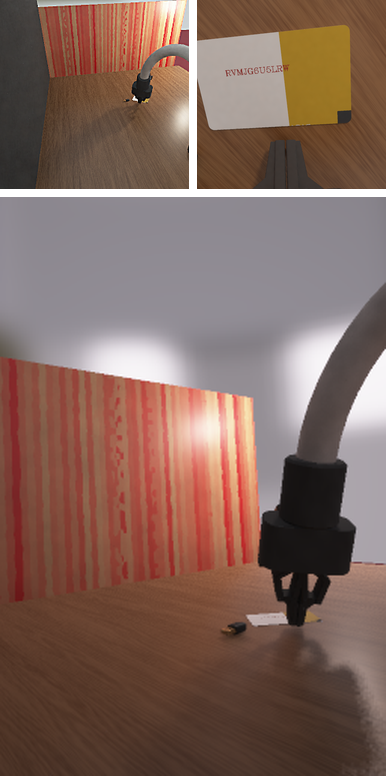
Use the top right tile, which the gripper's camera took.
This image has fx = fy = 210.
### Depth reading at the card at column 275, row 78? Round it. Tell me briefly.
I'd estimate 12 centimeters.

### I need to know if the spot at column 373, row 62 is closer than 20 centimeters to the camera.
yep

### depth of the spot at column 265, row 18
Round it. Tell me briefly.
Depth: 11 centimeters.

